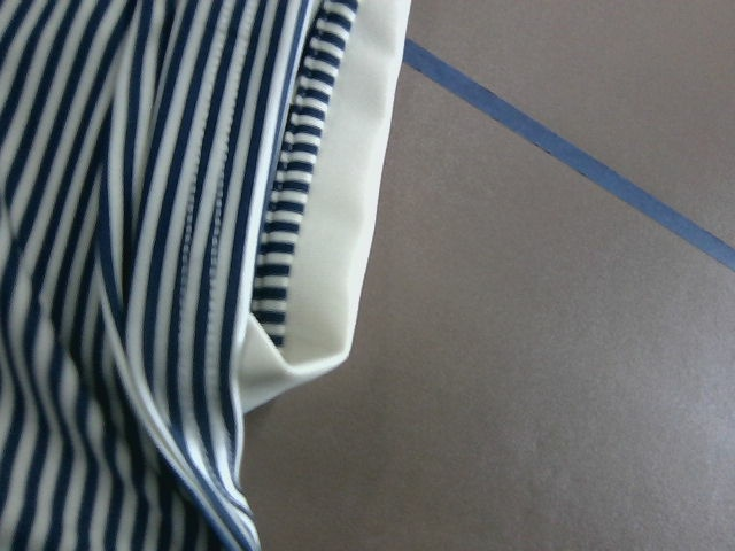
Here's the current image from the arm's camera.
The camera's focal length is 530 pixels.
So how far away from us is pixel (355, 351) in this picture?
Around 166 millimeters.
So how far away from us is pixel (374, 20) in this picture?
Around 179 millimeters.
So how far away from us is pixel (532, 361) in this picture?
Around 190 millimeters.
So how far away from us is pixel (80, 145) in this picture?
Around 140 millimeters.
So how far away from us is pixel (432, 515) in this picture?
Around 166 millimeters.
